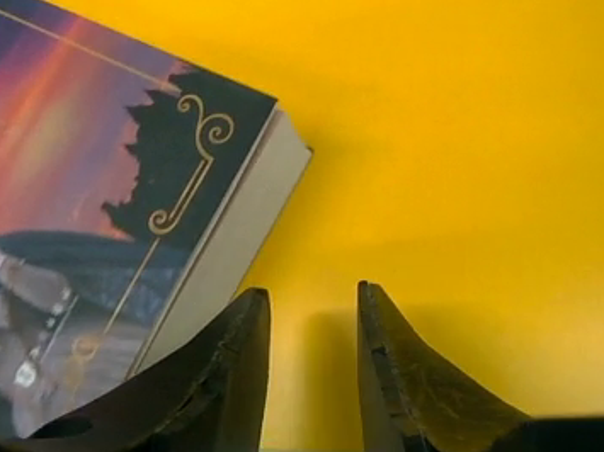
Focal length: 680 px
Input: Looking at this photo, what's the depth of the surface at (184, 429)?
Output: The depth is 74 mm.
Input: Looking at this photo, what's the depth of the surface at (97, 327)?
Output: The depth is 156 mm.
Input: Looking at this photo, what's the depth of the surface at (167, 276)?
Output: The depth is 154 mm.
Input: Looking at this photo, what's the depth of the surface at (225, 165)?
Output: The depth is 158 mm.
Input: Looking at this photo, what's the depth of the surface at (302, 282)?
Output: The depth is 177 mm.
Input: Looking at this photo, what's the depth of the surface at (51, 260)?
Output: The depth is 163 mm.
